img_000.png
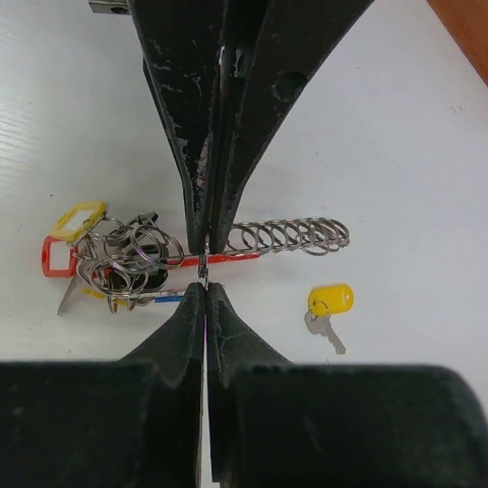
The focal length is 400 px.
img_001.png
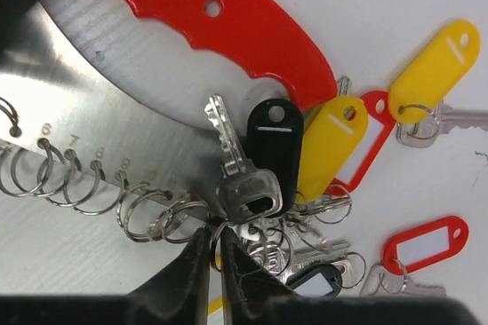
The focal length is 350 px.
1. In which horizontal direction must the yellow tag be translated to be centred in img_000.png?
Left.
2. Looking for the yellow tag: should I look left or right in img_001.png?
Right.
